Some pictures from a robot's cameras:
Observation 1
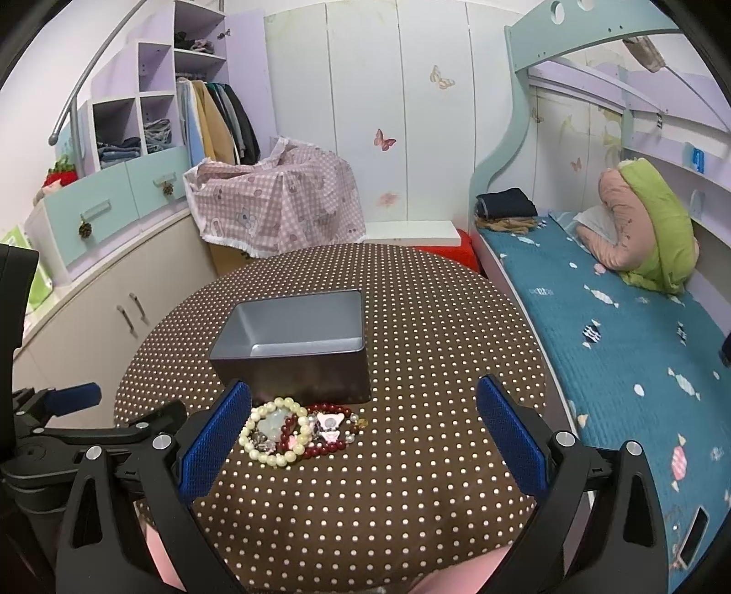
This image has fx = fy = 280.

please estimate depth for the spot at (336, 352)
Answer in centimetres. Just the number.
22.0
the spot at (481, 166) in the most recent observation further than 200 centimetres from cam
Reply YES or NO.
NO
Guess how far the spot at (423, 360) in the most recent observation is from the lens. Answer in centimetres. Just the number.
29.6
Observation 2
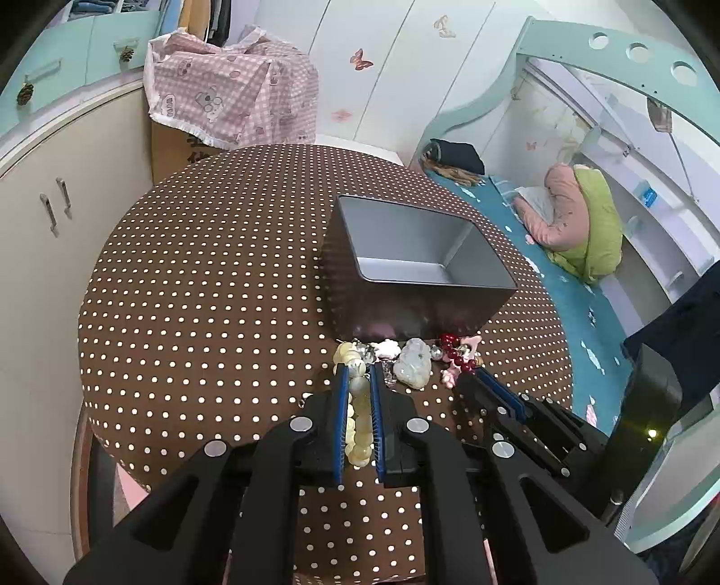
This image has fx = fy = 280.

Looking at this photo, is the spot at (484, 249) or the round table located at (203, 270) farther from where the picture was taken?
spot at (484, 249)
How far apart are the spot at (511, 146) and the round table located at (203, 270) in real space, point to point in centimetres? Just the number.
195.9
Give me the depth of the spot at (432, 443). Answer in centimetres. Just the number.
6.8
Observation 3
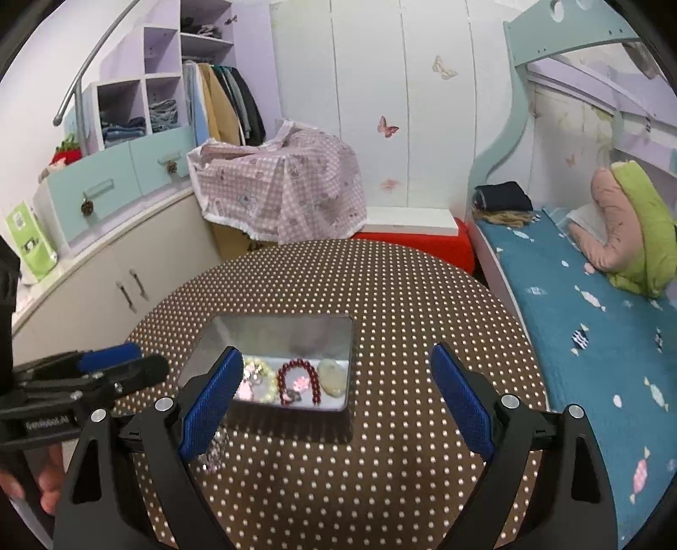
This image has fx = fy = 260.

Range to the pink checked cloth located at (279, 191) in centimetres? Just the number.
87.6
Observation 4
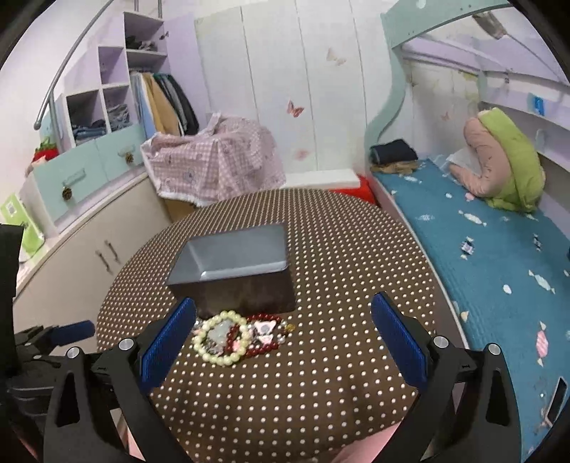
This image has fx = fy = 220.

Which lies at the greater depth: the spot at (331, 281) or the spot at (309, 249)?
spot at (309, 249)
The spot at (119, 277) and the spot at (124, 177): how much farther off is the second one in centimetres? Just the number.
55.3
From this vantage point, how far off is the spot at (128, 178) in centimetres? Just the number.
94.4
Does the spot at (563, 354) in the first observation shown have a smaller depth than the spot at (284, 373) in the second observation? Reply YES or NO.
NO
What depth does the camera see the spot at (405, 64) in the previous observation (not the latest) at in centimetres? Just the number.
104.3
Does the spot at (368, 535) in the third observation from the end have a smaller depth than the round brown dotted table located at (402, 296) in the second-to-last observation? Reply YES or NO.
YES
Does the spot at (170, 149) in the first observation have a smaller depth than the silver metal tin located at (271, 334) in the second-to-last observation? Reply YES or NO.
NO
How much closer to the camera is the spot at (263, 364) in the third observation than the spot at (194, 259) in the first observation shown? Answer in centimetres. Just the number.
76.2
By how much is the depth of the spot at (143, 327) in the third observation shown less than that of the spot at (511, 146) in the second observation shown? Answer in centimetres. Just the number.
110.2
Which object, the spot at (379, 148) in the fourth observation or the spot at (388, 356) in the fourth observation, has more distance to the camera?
spot at (379, 148) in the fourth observation
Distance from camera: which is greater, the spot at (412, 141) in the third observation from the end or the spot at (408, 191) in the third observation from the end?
spot at (412, 141) in the third observation from the end
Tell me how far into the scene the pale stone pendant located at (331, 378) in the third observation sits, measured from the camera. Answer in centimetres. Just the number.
24.6
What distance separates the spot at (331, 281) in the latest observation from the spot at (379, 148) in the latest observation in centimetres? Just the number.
137.0
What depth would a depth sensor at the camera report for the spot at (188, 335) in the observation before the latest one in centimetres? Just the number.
32.2
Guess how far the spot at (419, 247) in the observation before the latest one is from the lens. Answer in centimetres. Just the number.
132.4
